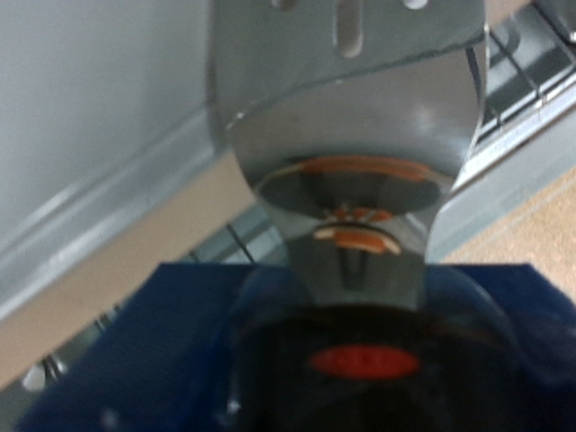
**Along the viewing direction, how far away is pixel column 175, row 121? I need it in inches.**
roughly 4.1 inches

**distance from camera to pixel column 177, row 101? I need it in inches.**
roughly 4.1 inches

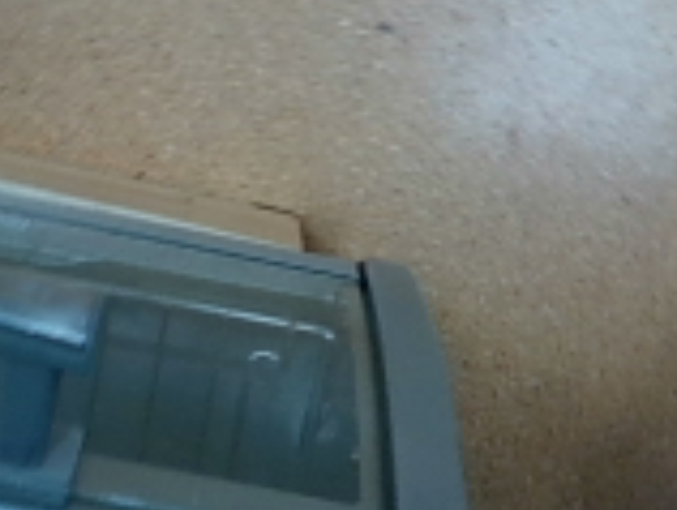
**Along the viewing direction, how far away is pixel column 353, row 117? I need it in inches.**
roughly 20.8 inches

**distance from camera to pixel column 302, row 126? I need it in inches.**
roughly 20.7 inches

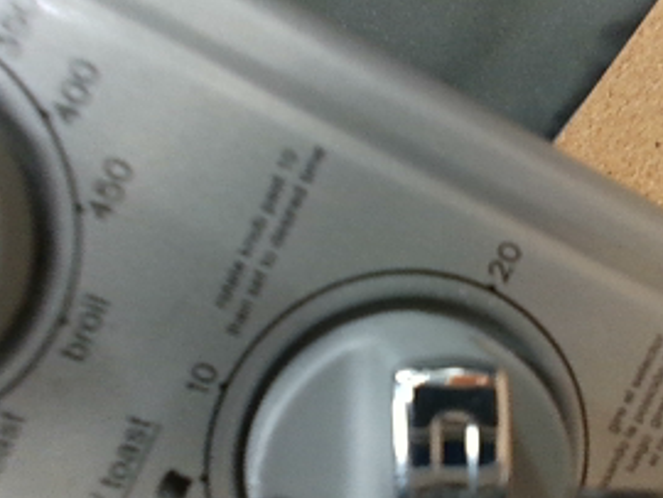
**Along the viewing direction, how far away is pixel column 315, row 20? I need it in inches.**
roughly 3.1 inches

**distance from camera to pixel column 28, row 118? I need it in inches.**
roughly 3.0 inches

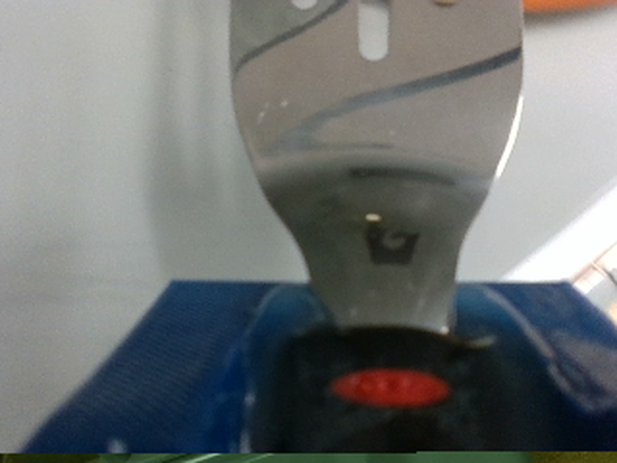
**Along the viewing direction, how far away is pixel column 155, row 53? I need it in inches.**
roughly 7.1 inches

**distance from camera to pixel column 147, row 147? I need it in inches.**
roughly 6.7 inches

